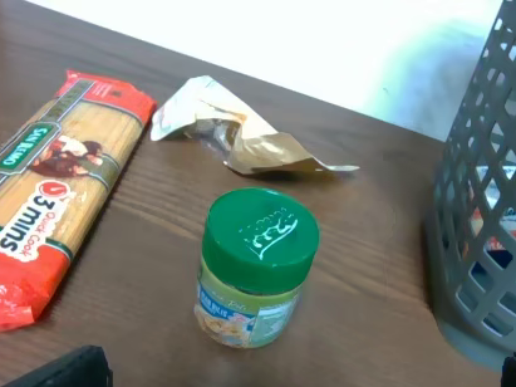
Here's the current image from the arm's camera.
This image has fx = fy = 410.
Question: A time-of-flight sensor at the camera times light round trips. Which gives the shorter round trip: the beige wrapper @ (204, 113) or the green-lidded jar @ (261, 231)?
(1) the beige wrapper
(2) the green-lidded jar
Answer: 2

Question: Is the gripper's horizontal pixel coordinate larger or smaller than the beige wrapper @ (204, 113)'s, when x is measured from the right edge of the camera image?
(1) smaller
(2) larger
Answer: 1

